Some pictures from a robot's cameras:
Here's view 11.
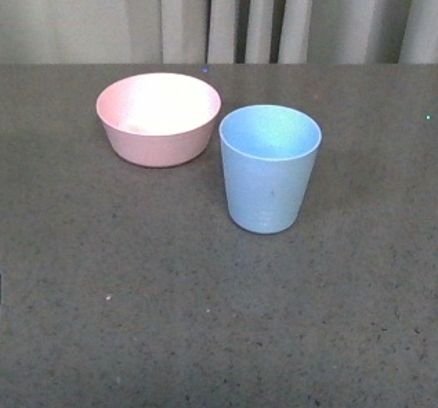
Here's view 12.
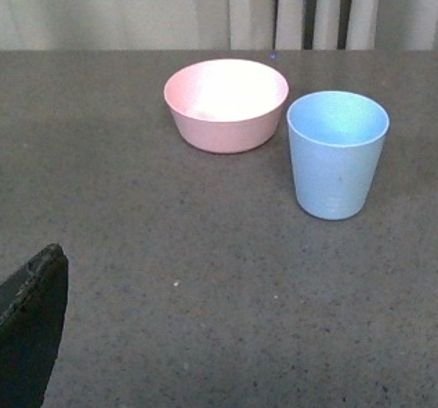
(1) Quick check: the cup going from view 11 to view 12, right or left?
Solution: right
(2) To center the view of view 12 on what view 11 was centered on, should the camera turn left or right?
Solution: right
